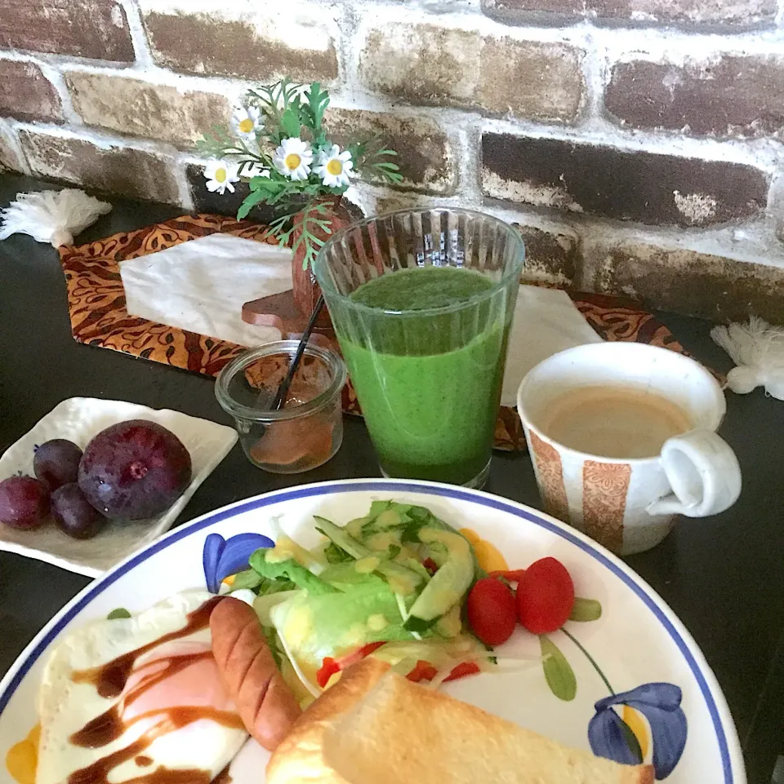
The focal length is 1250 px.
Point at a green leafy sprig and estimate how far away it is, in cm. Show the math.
Pixel: (280, 188)
Opposite edges: (246, 96), (334, 215)
Size in pixels = sqrt((334 - 246)^2 + (215 - 96)^2) = 148 px
Physical size ≈ 8.2 cm
Depth = focal length * physical size / size in pixels = 1250 * 8.2 / 148 = 69.3 cm
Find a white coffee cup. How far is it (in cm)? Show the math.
Pixel: (631, 481)
Opposite edges: (535, 367), (713, 514)
Size in pixels = sqrt((713 - 535)^2 + (514 - 367)^2) = 231 px
Physical size ≈ 10.5 cm
Depth = focal length * physical size / size in pixels = 1250 * 10.5 / 231 = 56.8 cm
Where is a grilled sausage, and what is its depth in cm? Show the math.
Pixel: (251, 673)
Opposite edges: (221, 600), (278, 741)
Size in pixels = sqrt((278 - 221)^2 + (741 - 600)^2) = 152 px
Physical size ≈ 6.5 cm
Depth = focal length * physical size / size in pixels = 1250 * 6.5 / 152 = 53.5 cm
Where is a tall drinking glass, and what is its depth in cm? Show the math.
Pixel: (426, 334)
Opposite edges: (414, 211), (438, 480)
Size in pixels = sqrt((438 - 414)^2 + (480 - 211)^2) = 270 px
Physical size ≈ 13.4 cm
Depth = focal length * physical size / size in pixels = 1250 * 13.4 / 270 = 62.0 cm
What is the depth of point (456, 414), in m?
0.610
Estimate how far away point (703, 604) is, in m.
0.569
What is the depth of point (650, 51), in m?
0.656
